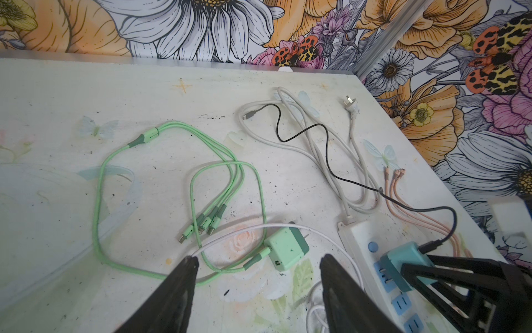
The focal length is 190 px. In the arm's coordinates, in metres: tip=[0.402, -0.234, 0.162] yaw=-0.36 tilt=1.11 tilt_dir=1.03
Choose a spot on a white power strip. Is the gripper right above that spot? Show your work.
White power strip: pixel (368, 238)
Going straight down, the gripper lands at: (213, 287)
Offset right in the picture ≈ 0.218 m
Offset up in the picture ≈ 0.056 m
Picture right, in the arm's axes = (cos(yaw), sin(yaw)) = (cos(-0.36), sin(-0.36)) = (0.936, -0.352)
Picture up, in the arm's axes = (-sin(yaw), cos(yaw)) = (0.352, 0.936)
Move = offset right × picture right + offset up × picture up = 0.218 × (0.936, -0.352) + 0.056 × (0.352, 0.936) = (0.224, -0.024) m
New position = tip + move = (0.402, -0.234) + (0.224, -0.024) = (0.626, -0.258) m
Distance to move = √(0.224² + (-0.024)²) = 0.225 m
Lined up (within 0.02 m)? 0.225 ≥ 0.02, so no
